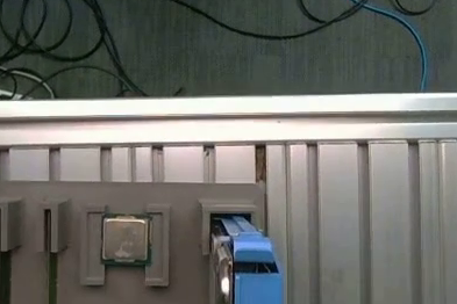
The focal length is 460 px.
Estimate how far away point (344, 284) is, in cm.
35.5
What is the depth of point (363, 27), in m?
1.20
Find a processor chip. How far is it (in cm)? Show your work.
Pixel: (123, 231)
Endpoints: (125, 216), (125, 263)
Size in pixels = 263 - 216 = 47 px
Physical size ≈ 3.5 cm
Depth = focal length × physical size / size in pixels = 460 × 3.5 / 47 = 34.3 cm
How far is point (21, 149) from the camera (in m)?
0.36
